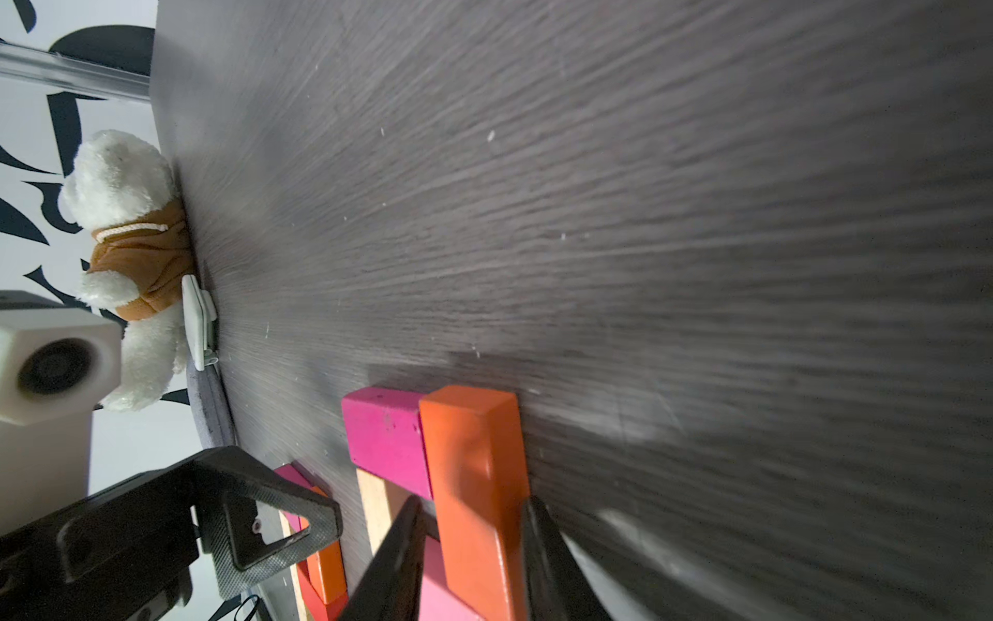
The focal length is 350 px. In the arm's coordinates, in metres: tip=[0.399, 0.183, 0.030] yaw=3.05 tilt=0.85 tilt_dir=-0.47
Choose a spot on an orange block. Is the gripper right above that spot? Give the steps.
Orange block: at (472, 484)
Going straight down, the gripper lands at: (481, 511)
Gap right in the picture ~ -0.002 m
Gap up in the picture ~ 0.008 m
Picture right, in the arm's axes = (cos(yaw), sin(yaw)) = (cos(3.05), sin(3.05)) = (-0.996, 0.091)
Picture up, in the arm's axes = (-sin(yaw), cos(yaw)) = (-0.091, -0.996)
Move = gap right * picture right + gap up * picture up = -0.002 * (-0.996, 0.091) + 0.008 * (-0.091, -0.996) = (0.001, -0.008) m
New position = tip + move = (0.399, 0.183) + (0.001, -0.008) = (0.400, 0.175) m
Distance to move = sqrt(0.001**2 + (-0.008)**2) = 0.008 m
Lined up (within 0.02 m)? 0.008 < 0.02, so yes
